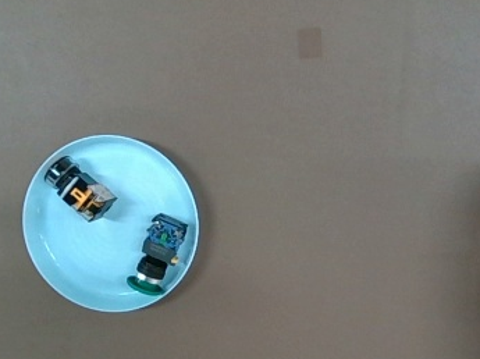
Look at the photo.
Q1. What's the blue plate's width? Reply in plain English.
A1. The blue plate measures 18.5 centimetres across.

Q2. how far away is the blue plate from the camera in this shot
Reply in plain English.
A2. The depth at the blue plate is 57.5 centimetres.

